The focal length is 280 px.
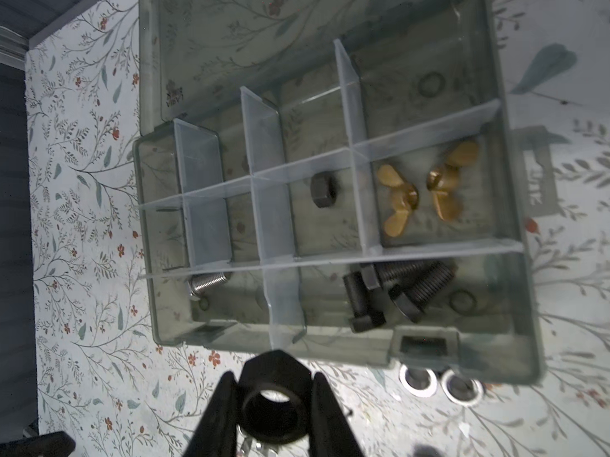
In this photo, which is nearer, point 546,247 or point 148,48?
point 546,247

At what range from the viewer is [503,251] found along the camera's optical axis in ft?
0.47

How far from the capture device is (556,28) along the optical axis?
182 millimetres

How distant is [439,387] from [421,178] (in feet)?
0.46

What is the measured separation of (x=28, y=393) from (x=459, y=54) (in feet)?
2.91

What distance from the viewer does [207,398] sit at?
306mm

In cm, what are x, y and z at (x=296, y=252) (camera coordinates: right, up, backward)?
(-1.0, -2.0, -25.1)

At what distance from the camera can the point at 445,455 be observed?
0.699 feet

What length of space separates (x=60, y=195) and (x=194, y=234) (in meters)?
0.37

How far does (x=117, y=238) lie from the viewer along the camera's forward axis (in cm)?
36.5

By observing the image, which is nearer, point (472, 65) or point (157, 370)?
point (472, 65)

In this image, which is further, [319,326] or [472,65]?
[319,326]

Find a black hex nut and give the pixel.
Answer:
(275, 399)

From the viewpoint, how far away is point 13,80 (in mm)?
501

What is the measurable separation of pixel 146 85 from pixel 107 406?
0.43 m

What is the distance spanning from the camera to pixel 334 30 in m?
0.23

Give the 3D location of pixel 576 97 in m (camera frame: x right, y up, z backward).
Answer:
(0.154, 0.070, -0.179)

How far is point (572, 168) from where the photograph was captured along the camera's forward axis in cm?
18.1
